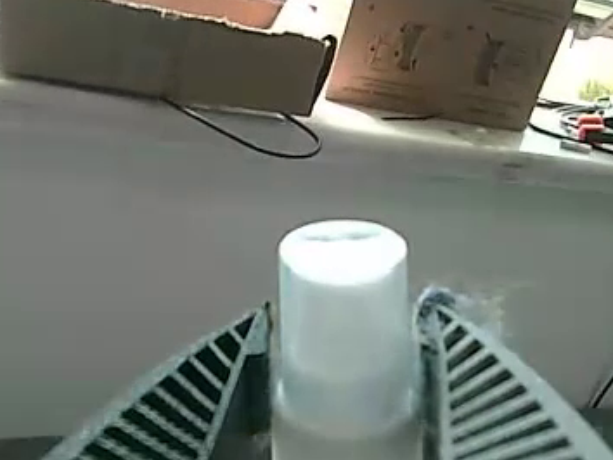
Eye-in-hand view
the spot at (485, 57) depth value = 58.5 cm.
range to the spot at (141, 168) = 49.4 cm.
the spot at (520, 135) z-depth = 61.4 cm.
